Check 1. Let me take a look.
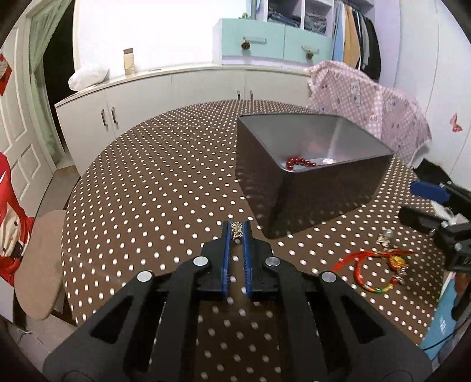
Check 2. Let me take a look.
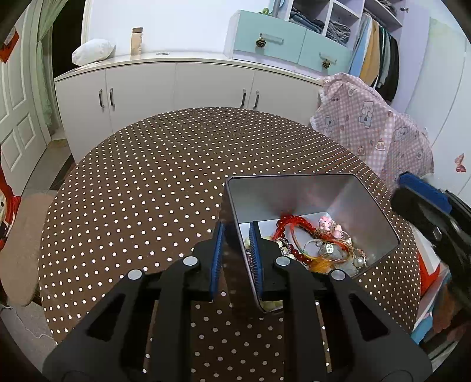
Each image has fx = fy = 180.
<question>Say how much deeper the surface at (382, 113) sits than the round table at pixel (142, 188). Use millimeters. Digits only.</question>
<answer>363</answer>
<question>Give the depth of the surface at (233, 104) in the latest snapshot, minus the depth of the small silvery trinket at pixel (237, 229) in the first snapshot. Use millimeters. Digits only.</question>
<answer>723</answer>
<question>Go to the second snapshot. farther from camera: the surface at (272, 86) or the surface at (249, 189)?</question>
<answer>surface at (272, 86)</answer>
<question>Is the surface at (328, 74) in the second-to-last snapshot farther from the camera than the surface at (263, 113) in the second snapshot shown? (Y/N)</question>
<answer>Y.</answer>
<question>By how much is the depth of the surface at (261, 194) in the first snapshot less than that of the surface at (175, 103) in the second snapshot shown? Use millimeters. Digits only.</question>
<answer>668</answer>
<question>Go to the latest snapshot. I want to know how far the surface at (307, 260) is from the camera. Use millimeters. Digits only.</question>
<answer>152</answer>
